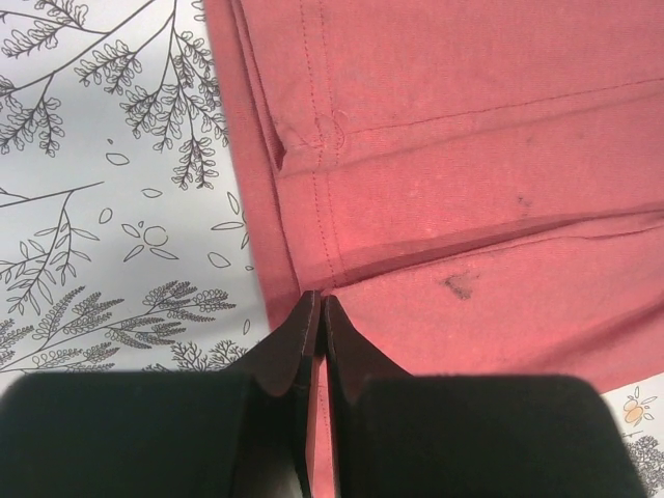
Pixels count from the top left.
Is point (433, 142) in excess of 8 in from the lens? Return a boolean.
False
Which sits in front relative to the camera, point (570, 281) or point (585, 21)?
Point (585, 21)
Depth reading at point (117, 78)?
About 5.0 in
When you look at this picture and think about how far things are from the camera, which would you say is nearer, point (79, 365) or point (325, 26)?
Point (325, 26)
Say the depth of point (300, 93).
About 5.3 in
Kindly provide the distance between point (300, 93) and point (117, 78).
About 2.3 in
